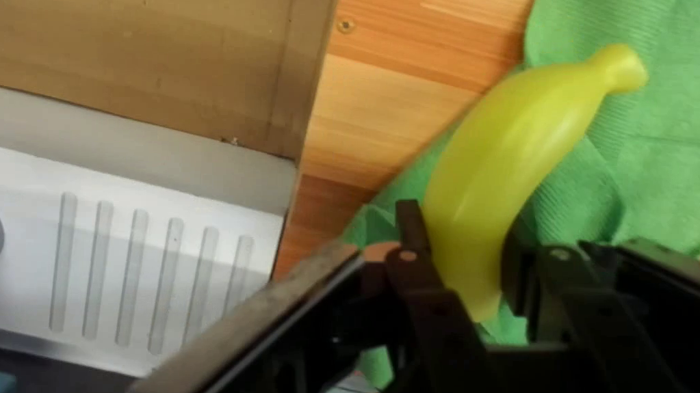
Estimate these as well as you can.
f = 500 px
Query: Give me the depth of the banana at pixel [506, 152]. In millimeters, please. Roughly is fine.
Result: roughly 139 mm
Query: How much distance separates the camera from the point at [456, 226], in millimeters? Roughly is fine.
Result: roughly 147 mm
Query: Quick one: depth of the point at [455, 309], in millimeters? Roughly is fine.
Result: roughly 98 mm
